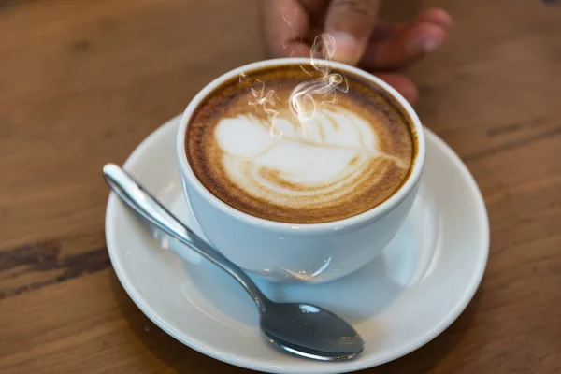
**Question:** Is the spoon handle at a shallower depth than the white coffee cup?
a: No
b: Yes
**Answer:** a

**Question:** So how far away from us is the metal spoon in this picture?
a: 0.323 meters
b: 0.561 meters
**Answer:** a

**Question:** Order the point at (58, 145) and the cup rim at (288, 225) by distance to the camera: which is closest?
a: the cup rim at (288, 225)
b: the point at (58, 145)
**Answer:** a

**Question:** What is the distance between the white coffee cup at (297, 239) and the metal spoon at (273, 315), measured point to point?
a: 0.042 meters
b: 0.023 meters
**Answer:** a

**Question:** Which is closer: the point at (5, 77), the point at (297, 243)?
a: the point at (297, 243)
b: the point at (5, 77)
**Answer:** a

